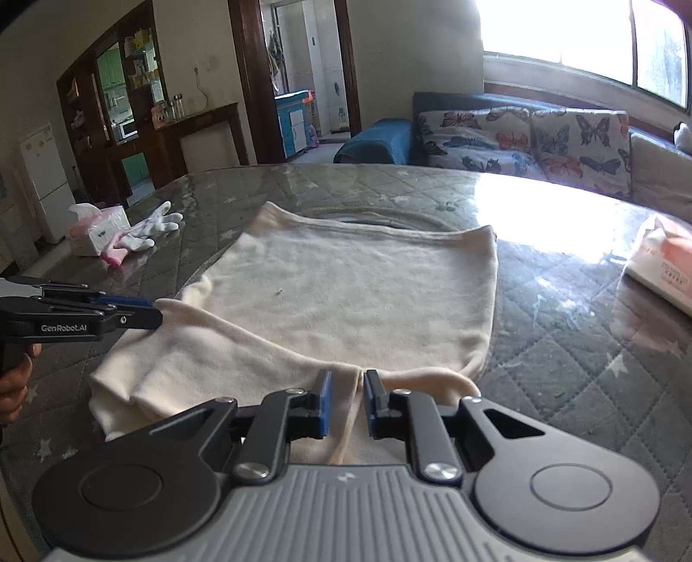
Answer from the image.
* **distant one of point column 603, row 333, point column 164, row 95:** point column 164, row 95
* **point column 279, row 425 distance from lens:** 0.073 metres
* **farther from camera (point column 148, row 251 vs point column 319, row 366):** point column 148, row 251
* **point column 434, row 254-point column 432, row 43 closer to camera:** point column 434, row 254
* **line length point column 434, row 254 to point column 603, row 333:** 0.179 metres
